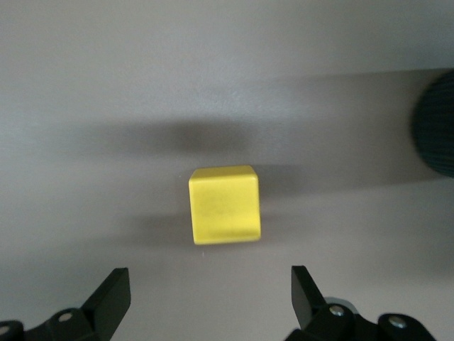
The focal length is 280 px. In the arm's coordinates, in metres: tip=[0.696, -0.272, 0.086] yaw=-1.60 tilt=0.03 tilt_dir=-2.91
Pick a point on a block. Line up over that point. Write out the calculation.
Block: at (224, 205)
Going straight down, the gripper lands at: (213, 243)
Gap right in the picture ≈ 0.009 m
Gap up in the picture ≈ 0.029 m
Picture right, in the arm's axes = (cos(yaw), sin(yaw)) = (cos(-1.60), sin(-1.60)) = (-0.029, -1.000)
Picture up, in the arm's axes = (-sin(yaw), cos(yaw)) = (1.000, -0.029)
Move = gap right × picture right + gap up × picture up = 0.009 × (-0.029, -1.000) + 0.029 × (1.000, -0.029) = (0.029, -0.010) m
New position = tip + move = (0.696, -0.272) + (0.029, -0.010) = (0.725, -0.282) m
Length of the move = √(0.029² + (-0.010)²) = 0.031 m
Already lined up (within 0.02 m)? 0.031 ≥ 0.02, so no
